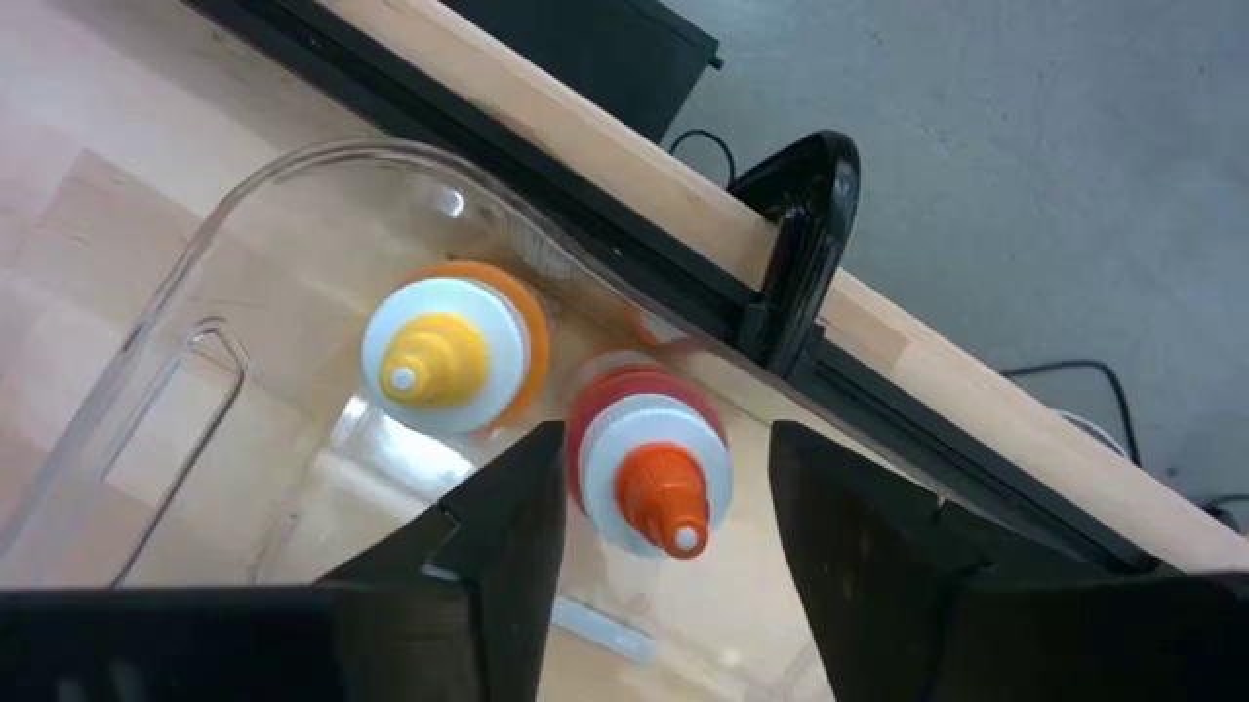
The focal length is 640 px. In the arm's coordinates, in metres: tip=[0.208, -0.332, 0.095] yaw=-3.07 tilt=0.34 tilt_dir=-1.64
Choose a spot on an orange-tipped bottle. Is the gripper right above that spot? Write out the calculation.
Orange-tipped bottle: pixel (650, 468)
Going straight down, the gripper lands at: (681, 456)
Offset right in the picture ≈ -0.006 m
Offset up in the picture ≈ -0.002 m
Picture right, in the arm's axes = (cos(yaw), sin(yaw)) = (cos(-3.07), sin(-3.07)) = (-0.997, -0.072)
Picture up, in the arm's axes = (-sin(yaw), cos(yaw)) = (0.072, -0.997)
Move = offset right × picture right + offset up × picture up = -0.006 × (-0.997, -0.072) + (-0.002) × (0.072, -0.997) = (0.006, 0.002) m
New position = tip + move = (0.208, -0.332) + (0.006, 0.002) = (0.214, -0.330) m
Length of the move = √(0.006² + 0.002²) = 0.006 m
Lined up (within 0.02 m)? 0.006 < 0.02, so yes
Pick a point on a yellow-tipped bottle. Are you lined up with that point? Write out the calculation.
Yellow-tipped bottle: pixel (445, 359)
Going straight down, the gripper lands at: (681, 456)
Offset right in the picture ≈ -0.038 m
Offset up in the picture ≈ 0.017 m
Picture right, in the arm's axes = (cos(yaw), sin(yaw)) = (cos(-3.07), sin(-3.07)) = (-0.997, -0.072)
Picture up, in the arm's axes = (-sin(yaw), cos(yaw)) = (0.072, -0.997)
Move = offset right × picture right + offset up × picture up = -0.038 × (-0.997, -0.072) + 0.017 × (0.072, -0.997) = (0.039, -0.014) m
New position = tip + move = (0.208, -0.332) + (0.039, -0.014) = (0.247, -0.346) m
Length of the move = √(0.039² + (-0.014)²) = 0.041 m
Lined up (within 0.02 m)? 0.041 ≥ 0.02, so no
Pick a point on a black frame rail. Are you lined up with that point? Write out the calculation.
Black frame rail: pixel (588, 215)
Going straight down, the gripper lands at: (681, 456)
Offset right in the picture ≈ -0.016 m
Offset up in the picture ≈ 0.055 m
Picture right, in the arm's axes = (cos(yaw), sin(yaw)) = (cos(-3.07), sin(-3.07)) = (-0.997, -0.072)
Picture up, in the arm's axes = (-sin(yaw), cos(yaw)) = (0.072, -0.997)
Move = offset right × picture right + offset up × picture up = -0.016 × (-0.997, -0.072) + 0.055 × (0.072, -0.997) = (0.020, -0.054) m
New position = tip + move = (0.208, -0.332) + (0.020, -0.054) = (0.228, -0.386) m
Length of the move = √(0.020² + (-0.054)²) = 0.058 m
Lined up (within 0.02 m)? 0.058 ≥ 0.02, so no
